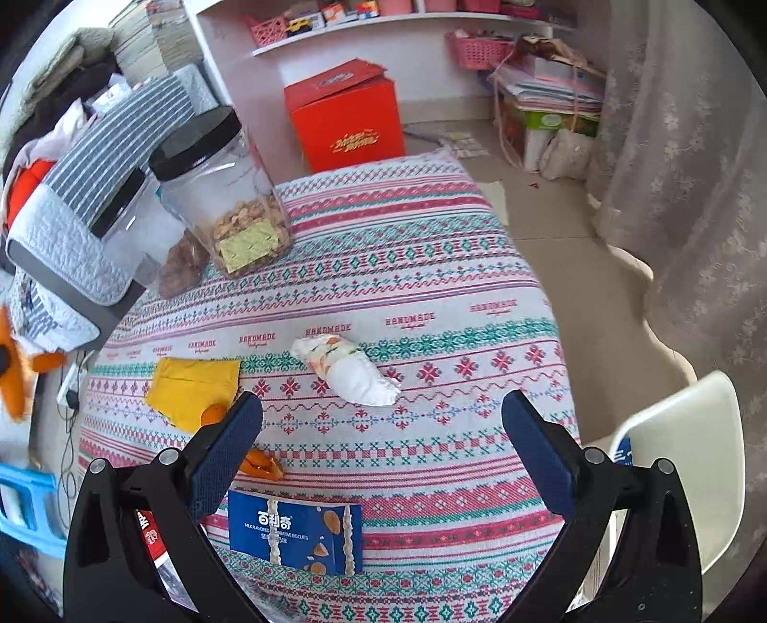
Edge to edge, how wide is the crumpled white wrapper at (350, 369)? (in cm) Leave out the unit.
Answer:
3.7
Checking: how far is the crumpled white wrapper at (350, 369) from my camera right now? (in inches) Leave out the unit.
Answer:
8.0
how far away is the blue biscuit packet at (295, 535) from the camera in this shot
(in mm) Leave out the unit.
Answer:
155
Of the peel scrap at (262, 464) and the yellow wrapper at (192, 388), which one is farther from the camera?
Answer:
yellow wrapper
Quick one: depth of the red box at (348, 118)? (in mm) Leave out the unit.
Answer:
591
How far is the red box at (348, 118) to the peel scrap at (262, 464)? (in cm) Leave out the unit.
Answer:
70.4
